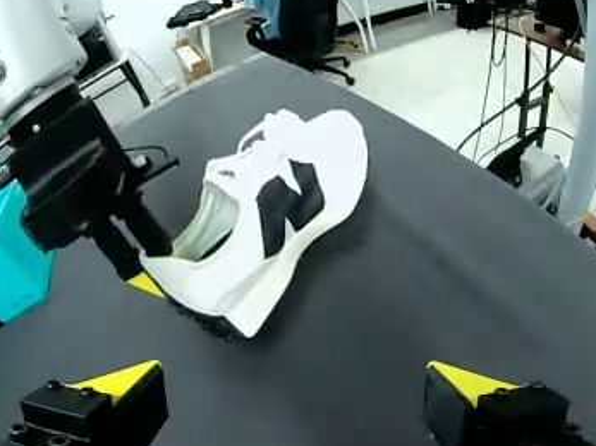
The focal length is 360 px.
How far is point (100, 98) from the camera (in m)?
2.852
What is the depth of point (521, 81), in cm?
202.6
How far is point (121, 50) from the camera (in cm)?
261.1
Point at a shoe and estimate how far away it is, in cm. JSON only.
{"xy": [289, 187], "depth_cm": 33.7}
